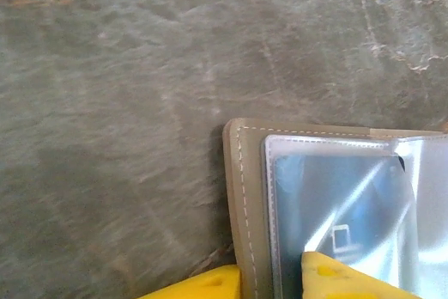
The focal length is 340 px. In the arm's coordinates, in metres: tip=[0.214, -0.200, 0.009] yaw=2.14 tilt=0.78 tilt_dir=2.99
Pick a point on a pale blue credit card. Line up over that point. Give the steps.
Pale blue credit card: at (343, 200)
Where the gripper would land: (274, 274)
Gap right in the picture ≈ 0.026 m
Gap up in the picture ≈ 0.019 m
Picture right, in the arm's axes = (cos(yaw), sin(yaw)) = (cos(2.14), sin(2.14)) = (-0.539, 0.842)
Picture up, in the arm's axes = (-sin(yaw), cos(yaw)) = (-0.842, -0.539)
Move = gap right × picture right + gap up × picture up = 0.026 × (-0.539, 0.842) + 0.019 × (-0.842, -0.539) = (-0.030, 0.012) m
Target = tip + move = (0.214, -0.200) + (-0.030, 0.012) = (0.184, -0.188) m
Length of the move = √((-0.030)² + 0.012²) = 0.032 m
Lined up before the move (within 0.02 m)? 0.032 ≥ 0.02, so no
